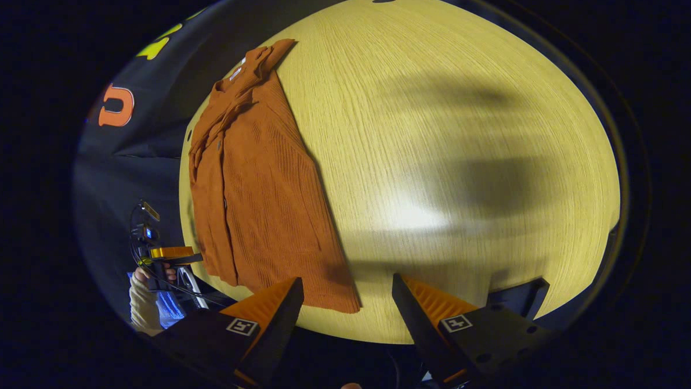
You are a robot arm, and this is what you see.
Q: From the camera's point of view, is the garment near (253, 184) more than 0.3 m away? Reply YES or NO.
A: NO
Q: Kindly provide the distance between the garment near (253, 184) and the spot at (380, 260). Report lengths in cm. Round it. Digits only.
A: 18
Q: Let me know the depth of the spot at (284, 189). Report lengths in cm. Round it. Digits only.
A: 19
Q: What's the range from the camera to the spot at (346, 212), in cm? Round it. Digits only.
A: 16
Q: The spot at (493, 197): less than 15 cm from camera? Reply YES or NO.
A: YES
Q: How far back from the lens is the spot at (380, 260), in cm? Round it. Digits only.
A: 14
